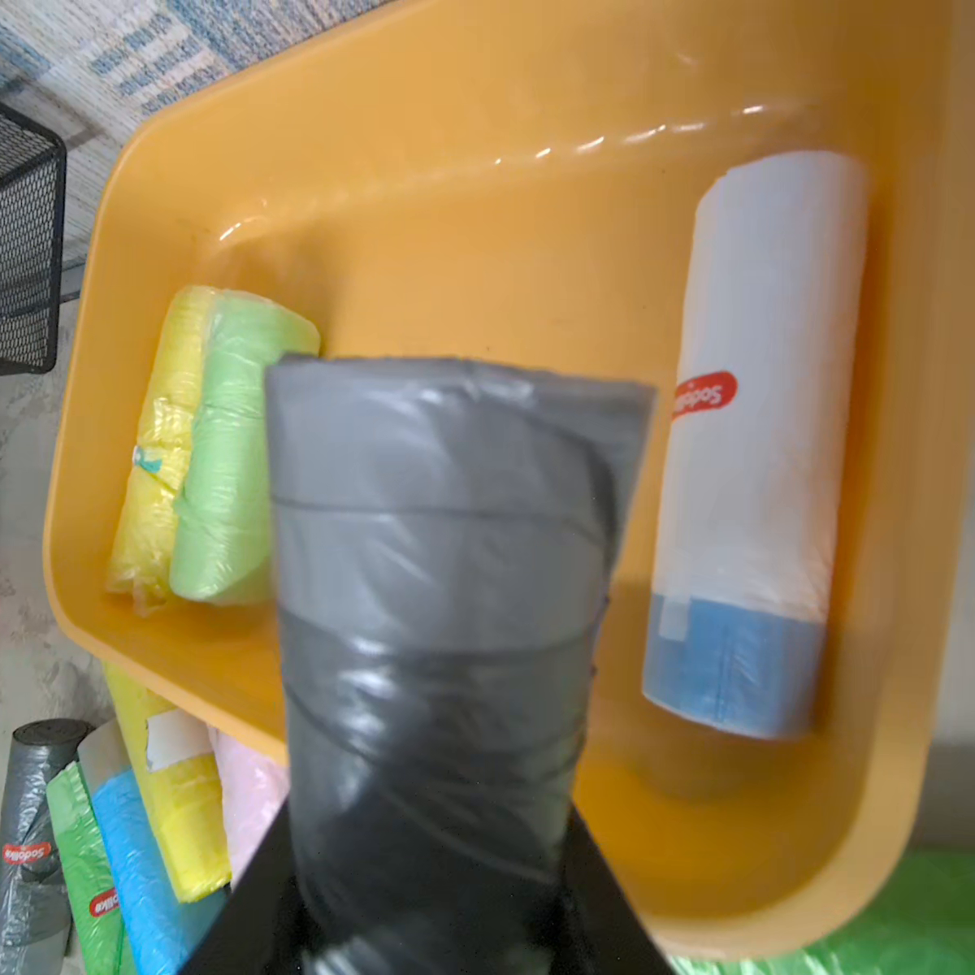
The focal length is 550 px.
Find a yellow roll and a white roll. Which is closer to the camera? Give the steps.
Yellow roll: at (179, 790), depth ≈ 26.3 cm
White roll: at (759, 428), depth ≈ 14.6 cm
Depths: 14.6 < 26.3
Closer: white roll
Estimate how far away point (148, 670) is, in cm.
23.2
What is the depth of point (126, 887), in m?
0.275
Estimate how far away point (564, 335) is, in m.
0.224
